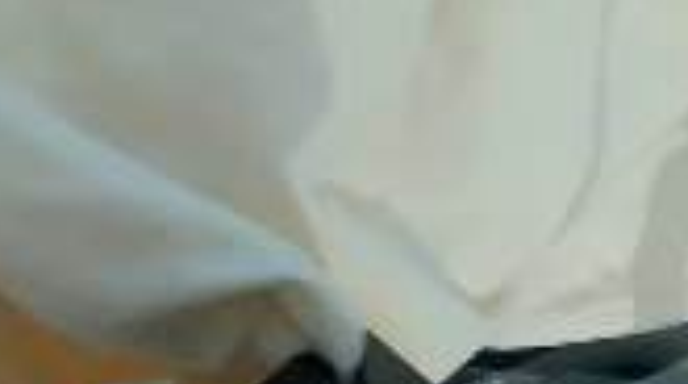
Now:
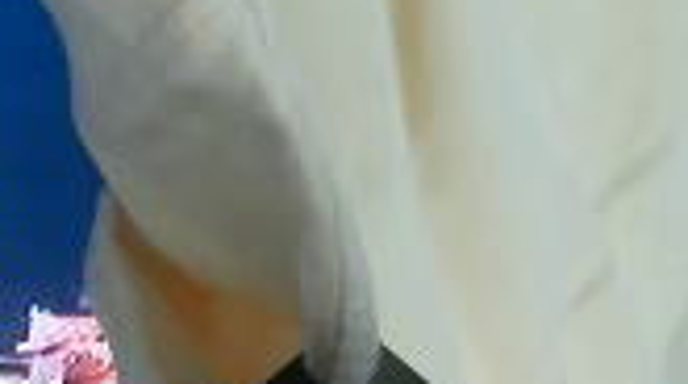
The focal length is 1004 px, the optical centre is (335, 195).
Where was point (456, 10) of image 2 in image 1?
out of view
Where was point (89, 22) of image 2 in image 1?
out of view
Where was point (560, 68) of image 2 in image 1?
out of view
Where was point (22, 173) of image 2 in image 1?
out of view
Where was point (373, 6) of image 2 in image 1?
out of view
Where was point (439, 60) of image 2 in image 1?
out of view
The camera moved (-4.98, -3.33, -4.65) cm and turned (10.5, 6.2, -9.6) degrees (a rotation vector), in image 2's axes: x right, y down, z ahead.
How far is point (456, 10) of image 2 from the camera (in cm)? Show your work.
In image 1: out of view, so can't triangulate
Estimated depth ≈ 27.2 cm
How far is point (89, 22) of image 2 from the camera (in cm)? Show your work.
In image 1: out of view, so can't triangulate
Estimated depth ≈ 16.4 cm
